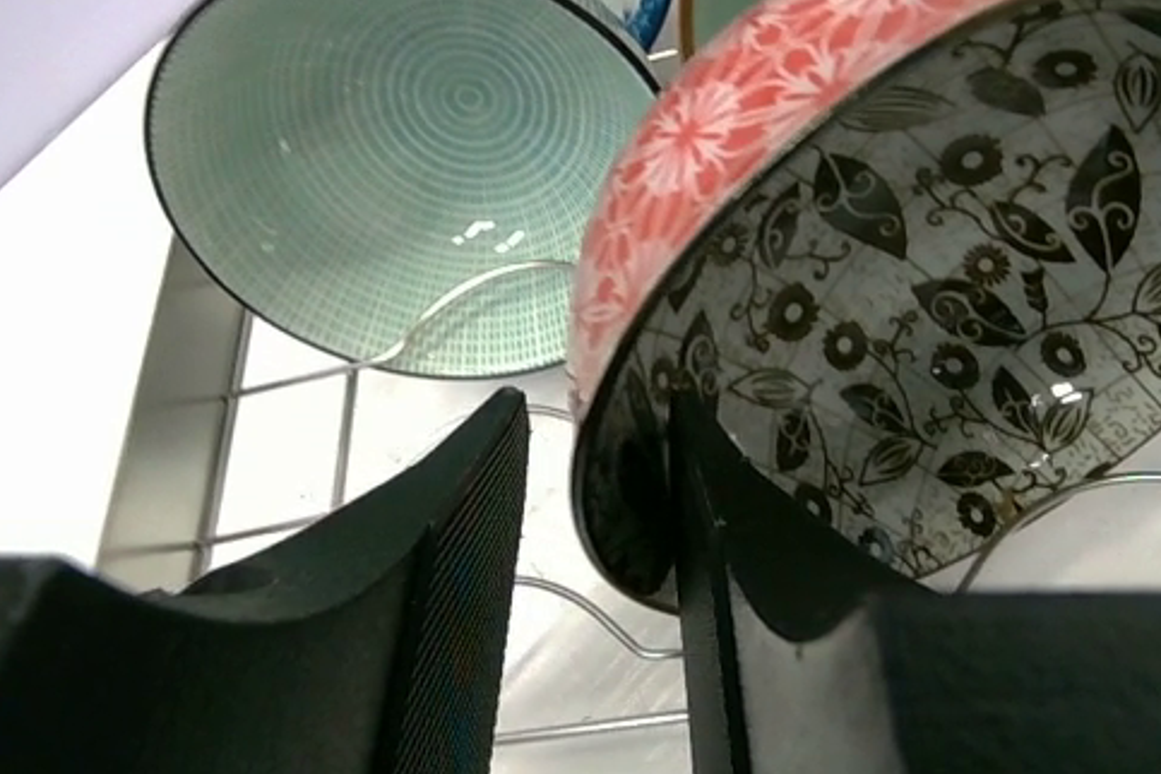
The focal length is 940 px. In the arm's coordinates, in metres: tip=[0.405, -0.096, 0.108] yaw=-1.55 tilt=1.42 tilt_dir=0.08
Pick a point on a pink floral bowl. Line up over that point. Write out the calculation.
Pink floral bowl: pixel (986, 191)
Where the gripper would land: (748, 566)
Error right in the picture ≈ 0.066 m
Error up in the picture ≈ 0.044 m
Picture right, in the arm's axes = (cos(yaw), sin(yaw)) = (cos(-1.55), sin(-1.55)) = (0.021, -1.000)
Picture up, in the arm's axes = (-sin(yaw), cos(yaw)) = (1.000, 0.021)
Move = error right × picture right + error up × picture up = 0.066 × (0.021, -1.000) + 0.044 × (1.000, 0.021) = (0.045, -0.065) m
New position = tip + move = (0.405, -0.096) + (0.045, -0.065) = (0.450, -0.161) m
Distance to move = √(0.045² + (-0.065)²) = 0.079 m
Lined up to begin with (within 0.02 m)? 0.079 ≥ 0.02, so no
